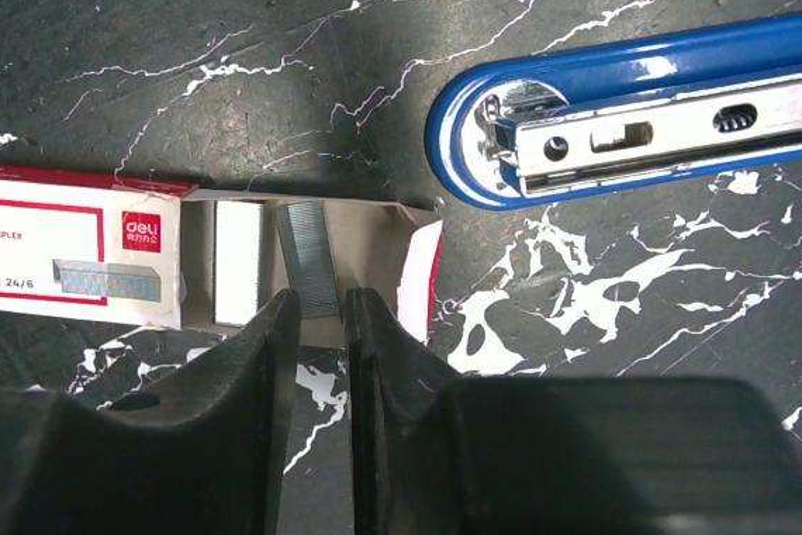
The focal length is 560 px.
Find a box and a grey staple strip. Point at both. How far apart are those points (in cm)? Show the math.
Box: at (42, 252), depth: about 14.1 cm
Grey staple strip: at (307, 262), depth: about 15.2 cm
Difference across the image: about 6.7 cm
Depth difference = 15.2 - 14.1 = 1.1 cm
Straight-line distance = sqrt(difference across the image^2 + depth difference^2) = sqrt(6.7^2 + 1.1^2) = 6.8 cm
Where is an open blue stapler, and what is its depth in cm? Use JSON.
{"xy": [633, 104], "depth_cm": 11.4}
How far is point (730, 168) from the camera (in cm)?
11.8
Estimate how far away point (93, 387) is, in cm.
17.2
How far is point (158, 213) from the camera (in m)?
0.138
